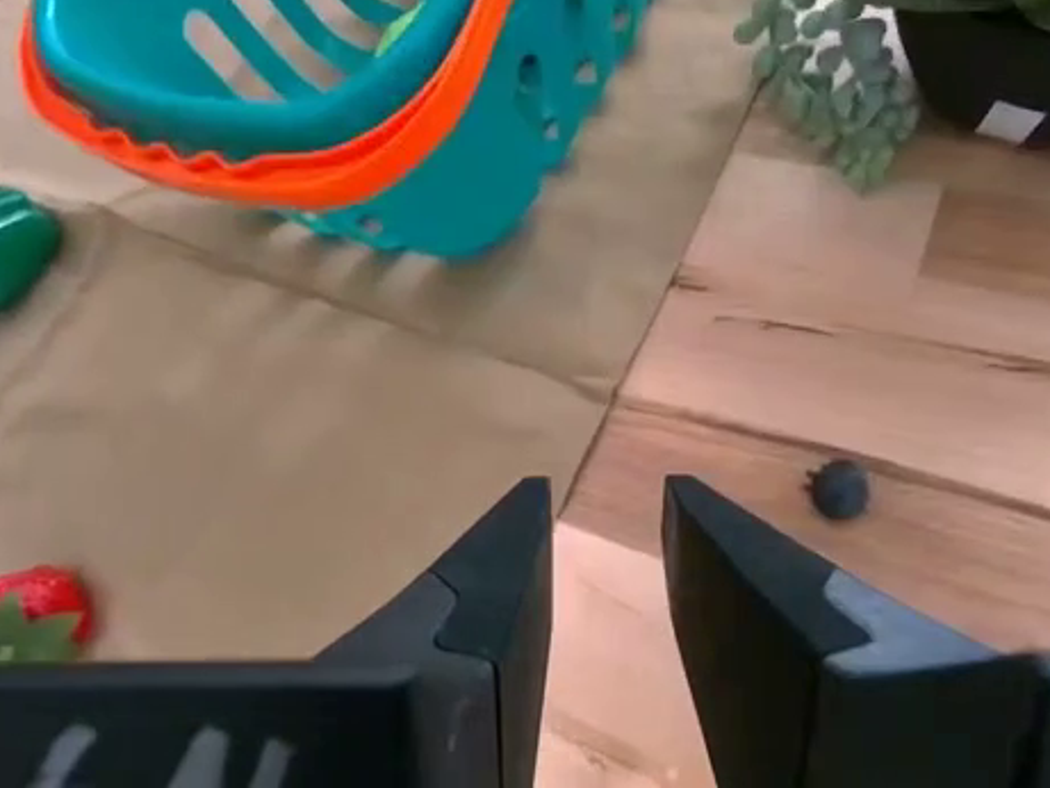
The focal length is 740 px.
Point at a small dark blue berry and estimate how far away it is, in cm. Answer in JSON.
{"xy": [839, 490], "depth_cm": 18.5}
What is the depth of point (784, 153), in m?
0.237
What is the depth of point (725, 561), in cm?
7.8
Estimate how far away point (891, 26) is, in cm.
23.5
